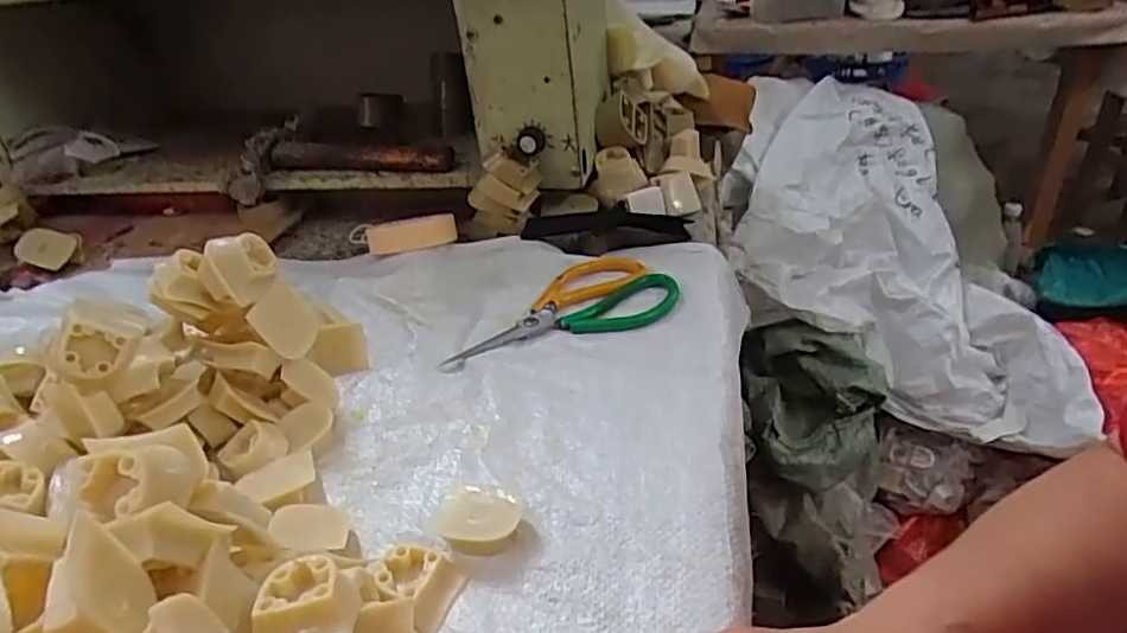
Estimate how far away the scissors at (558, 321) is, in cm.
56.3
